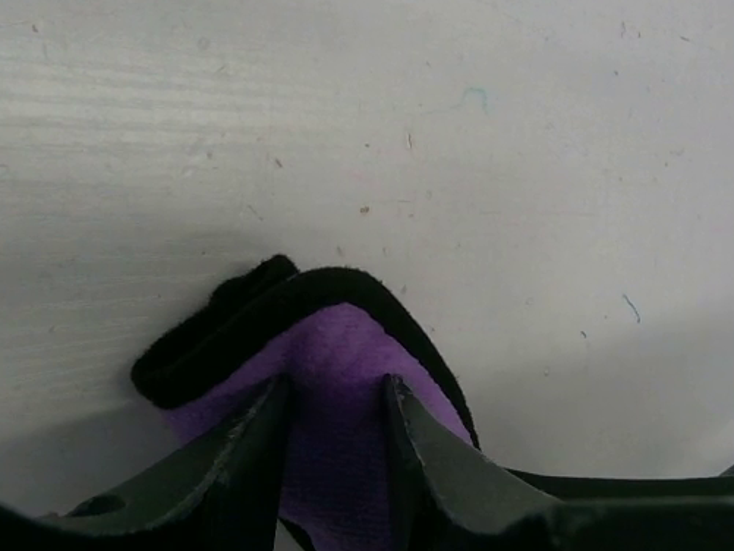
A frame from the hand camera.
Can you tell me whether the spot at (198,440) or the spot at (471,35) is closer to the camera? Answer in JSON.
=> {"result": "spot at (198,440)"}
For the log: distance between the spot at (471,35) and the spot at (191,9)? Report lengths in cm. Answer in JSON.
=> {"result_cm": 10.3}
What depth would a depth sensor at the camera report for the spot at (116,478)? Report lengths in cm. Answer in JSON.
=> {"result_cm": 14.1}
What is the distance between the camera and the spot at (186,87)? Report lengths in cm. Answer in JSON.
=> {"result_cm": 14.4}
I'd like the distance from the camera to the spot at (191,9). Report lengths in cm. Answer in JSON.
=> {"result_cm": 14.3}
does the spot at (451,447) sit closer to the lens than the spot at (119,468) does
Answer in JSON.
=> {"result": true}
If I drew a straight line from the spot at (116,478) to the spot at (451,447), how long would it be? Report lengths in cm. Answer in JSON.
=> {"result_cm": 9.2}
